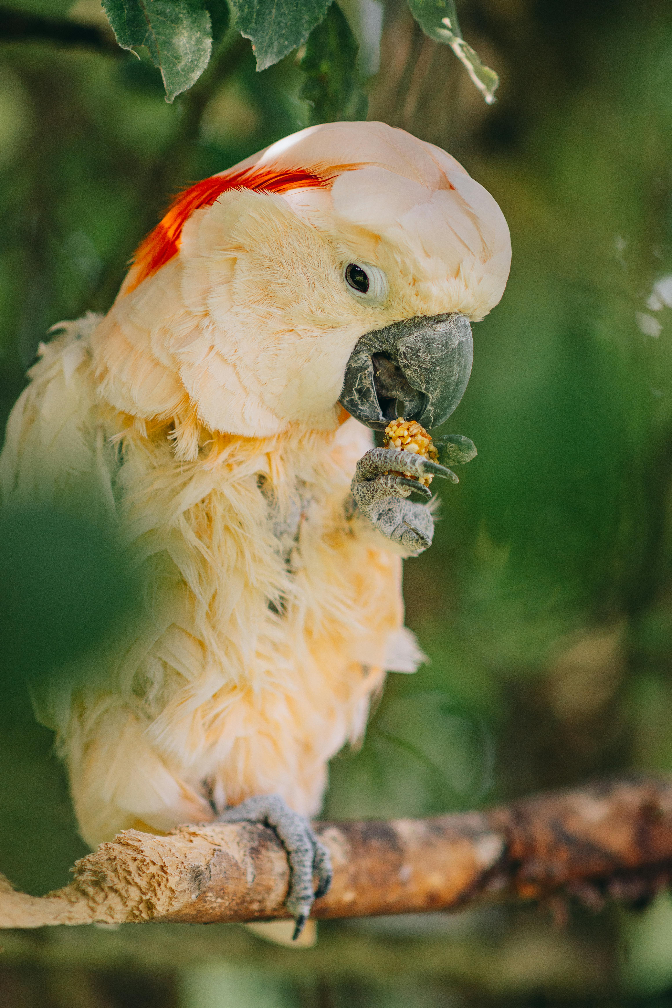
Question: How wide is the yellow food pellet seen at (411,443) from the gripper's point of view?
(A) 0.032 m
(B) 0.017 m
Answer: (B) 0.017 m

Question: How far away does the yellow food pellet seen at (411,443) sit from the point where this was shot?
(A) 0.876 m
(B) 0.514 m
(C) 0.302 m
(D) 0.177 m
Answer: (C) 0.302 m

